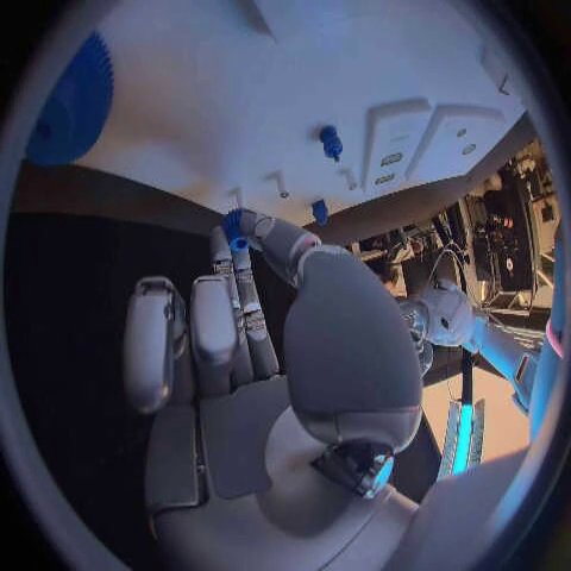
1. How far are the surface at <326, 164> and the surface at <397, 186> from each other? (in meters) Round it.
0.14 metres
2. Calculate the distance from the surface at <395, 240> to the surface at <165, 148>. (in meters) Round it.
1.52 metres
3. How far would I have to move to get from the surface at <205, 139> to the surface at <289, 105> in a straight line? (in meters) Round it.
0.06 metres
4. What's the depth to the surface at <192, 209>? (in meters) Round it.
0.16 metres
